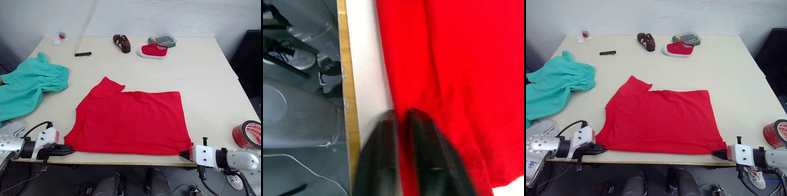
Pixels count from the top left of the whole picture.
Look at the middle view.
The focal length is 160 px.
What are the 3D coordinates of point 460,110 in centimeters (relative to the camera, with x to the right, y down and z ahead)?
(4.2, 0.9, 9.9)

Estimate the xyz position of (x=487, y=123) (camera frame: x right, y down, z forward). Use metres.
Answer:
(0.058, 0.016, 0.098)

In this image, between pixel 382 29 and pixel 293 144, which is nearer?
pixel 382 29

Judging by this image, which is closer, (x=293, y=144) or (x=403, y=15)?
(x=403, y=15)

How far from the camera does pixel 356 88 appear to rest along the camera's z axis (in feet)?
0.329

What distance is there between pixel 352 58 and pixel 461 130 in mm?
82

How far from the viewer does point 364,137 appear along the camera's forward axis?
3.78 inches

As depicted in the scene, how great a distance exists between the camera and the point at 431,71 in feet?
0.354

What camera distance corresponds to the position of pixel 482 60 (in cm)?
11.1

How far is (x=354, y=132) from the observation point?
9.3 cm

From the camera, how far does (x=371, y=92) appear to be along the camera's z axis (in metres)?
0.101

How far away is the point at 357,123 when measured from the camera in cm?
9.5

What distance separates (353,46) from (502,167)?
0.388 ft

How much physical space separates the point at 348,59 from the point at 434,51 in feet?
0.192

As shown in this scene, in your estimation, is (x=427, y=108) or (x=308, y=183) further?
(x=308, y=183)

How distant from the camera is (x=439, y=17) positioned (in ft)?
0.379

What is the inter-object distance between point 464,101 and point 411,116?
0.128 feet
